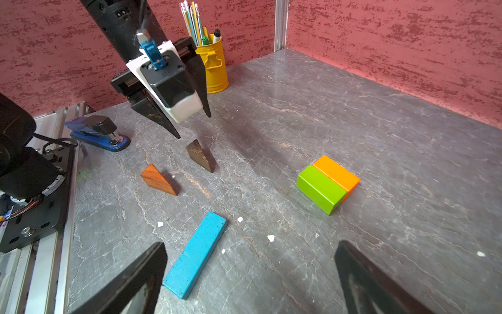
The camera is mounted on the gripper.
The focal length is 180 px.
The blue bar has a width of 3.2 centimetres.
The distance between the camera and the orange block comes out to 25.8 centimetres.
